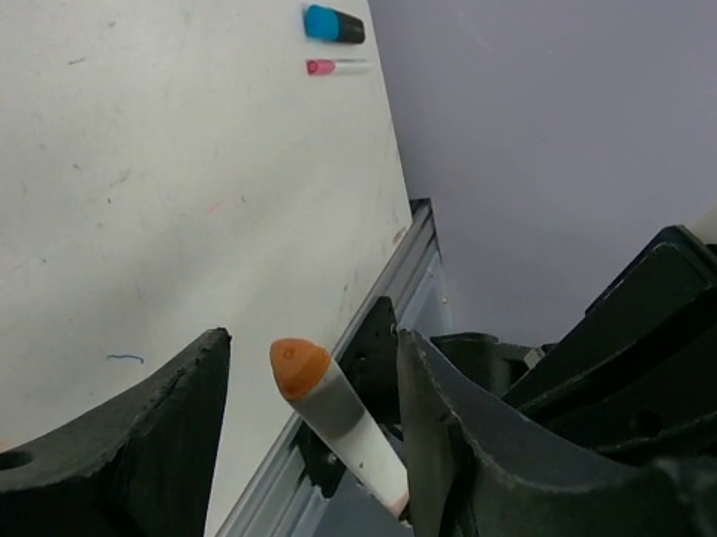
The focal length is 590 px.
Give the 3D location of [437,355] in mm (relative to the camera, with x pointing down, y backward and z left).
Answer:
(18, -121, -16)

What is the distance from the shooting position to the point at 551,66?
1.993ft

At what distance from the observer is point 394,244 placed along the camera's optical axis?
0.644 m

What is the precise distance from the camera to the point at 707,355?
177 mm

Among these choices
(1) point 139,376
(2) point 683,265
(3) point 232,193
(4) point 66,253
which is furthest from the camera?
(3) point 232,193

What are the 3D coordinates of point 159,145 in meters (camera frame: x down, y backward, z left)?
(-0.067, -0.313, 0.108)

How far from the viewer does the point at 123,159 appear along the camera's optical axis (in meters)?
0.291

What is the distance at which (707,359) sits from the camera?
17.7 cm

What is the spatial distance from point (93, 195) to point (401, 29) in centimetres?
46.5

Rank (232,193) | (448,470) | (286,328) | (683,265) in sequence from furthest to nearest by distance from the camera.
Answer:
(286,328), (232,193), (683,265), (448,470)

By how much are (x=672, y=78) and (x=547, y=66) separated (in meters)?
0.123

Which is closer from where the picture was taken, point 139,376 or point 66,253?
point 66,253

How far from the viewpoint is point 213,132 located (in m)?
0.356

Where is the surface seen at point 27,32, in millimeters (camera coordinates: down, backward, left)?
(-101, -241, 141)

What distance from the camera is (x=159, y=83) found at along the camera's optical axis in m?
0.313

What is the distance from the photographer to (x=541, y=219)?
703 millimetres

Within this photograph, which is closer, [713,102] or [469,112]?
[713,102]

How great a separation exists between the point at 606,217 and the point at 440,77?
0.251 m

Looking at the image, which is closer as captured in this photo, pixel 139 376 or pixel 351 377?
pixel 139 376

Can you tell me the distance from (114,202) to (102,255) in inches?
1.06

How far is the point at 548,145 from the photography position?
0.654m

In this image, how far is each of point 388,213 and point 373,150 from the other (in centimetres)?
7.1

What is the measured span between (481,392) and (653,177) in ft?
2.037
